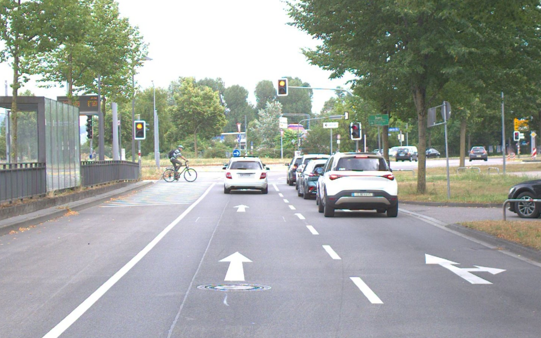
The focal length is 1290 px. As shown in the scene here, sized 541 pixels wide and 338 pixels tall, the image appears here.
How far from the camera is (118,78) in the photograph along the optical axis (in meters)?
51.7

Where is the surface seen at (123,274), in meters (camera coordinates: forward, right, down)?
(16.62, -1.89, 1.36)

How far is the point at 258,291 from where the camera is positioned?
575 inches

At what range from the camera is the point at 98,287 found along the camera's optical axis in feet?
48.9

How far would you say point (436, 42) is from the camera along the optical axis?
4138cm

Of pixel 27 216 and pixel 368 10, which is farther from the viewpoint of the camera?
pixel 368 10

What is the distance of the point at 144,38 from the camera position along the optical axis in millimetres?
52679

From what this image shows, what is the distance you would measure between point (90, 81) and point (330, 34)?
8484 millimetres

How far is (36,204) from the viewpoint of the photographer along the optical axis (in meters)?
30.4

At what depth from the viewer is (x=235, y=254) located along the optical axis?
20.2m

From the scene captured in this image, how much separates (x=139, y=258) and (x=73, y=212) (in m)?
13.7

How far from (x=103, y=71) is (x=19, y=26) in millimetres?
11920

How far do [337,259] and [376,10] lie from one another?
27247 millimetres

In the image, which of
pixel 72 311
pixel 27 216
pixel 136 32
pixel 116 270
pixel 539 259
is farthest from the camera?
pixel 136 32

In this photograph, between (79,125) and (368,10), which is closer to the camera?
(79,125)

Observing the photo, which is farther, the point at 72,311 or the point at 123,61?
the point at 123,61

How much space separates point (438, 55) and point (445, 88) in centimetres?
126

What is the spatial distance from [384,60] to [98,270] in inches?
1078

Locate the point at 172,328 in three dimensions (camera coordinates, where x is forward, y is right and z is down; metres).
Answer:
(11.35, -0.86, 1.40)

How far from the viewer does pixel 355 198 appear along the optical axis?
104ft

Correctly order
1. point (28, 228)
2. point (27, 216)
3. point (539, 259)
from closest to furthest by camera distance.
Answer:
point (539, 259)
point (28, 228)
point (27, 216)

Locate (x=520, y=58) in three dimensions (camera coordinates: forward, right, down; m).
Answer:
(42.51, 8.24, -3.60)

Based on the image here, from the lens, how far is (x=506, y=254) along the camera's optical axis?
21.1 metres
